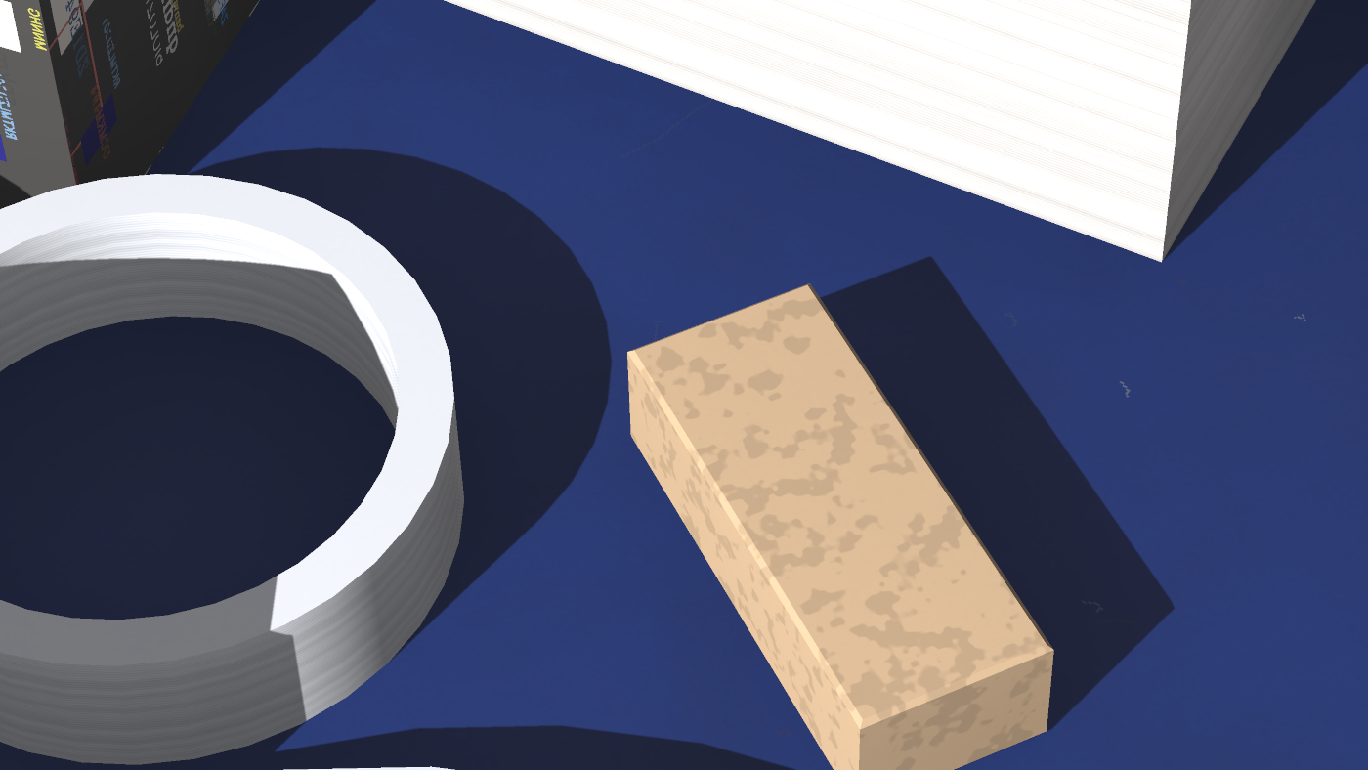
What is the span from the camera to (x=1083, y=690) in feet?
1.865

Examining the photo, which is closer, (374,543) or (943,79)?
(374,543)

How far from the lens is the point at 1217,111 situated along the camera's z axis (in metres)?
0.618

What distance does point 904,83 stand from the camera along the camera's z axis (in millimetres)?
619

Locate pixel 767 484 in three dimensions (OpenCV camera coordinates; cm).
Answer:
(1.2, 1.4, 56.6)

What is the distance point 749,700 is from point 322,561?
0.212ft

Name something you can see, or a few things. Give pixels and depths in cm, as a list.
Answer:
- box (837,540): 56.0 cm

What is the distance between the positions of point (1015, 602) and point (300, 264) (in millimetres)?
123

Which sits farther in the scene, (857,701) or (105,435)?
(105,435)

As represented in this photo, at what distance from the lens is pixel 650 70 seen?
647mm

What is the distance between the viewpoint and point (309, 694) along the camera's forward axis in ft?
1.849

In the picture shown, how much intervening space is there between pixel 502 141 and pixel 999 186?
3.16 inches

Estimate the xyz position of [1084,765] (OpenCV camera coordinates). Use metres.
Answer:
(0.056, 0.054, 0.560)

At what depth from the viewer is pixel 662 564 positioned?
58.4cm

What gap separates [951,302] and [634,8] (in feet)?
0.236

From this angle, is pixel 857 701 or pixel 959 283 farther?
pixel 959 283

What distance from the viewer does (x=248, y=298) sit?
2.003 feet

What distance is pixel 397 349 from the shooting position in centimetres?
58.0
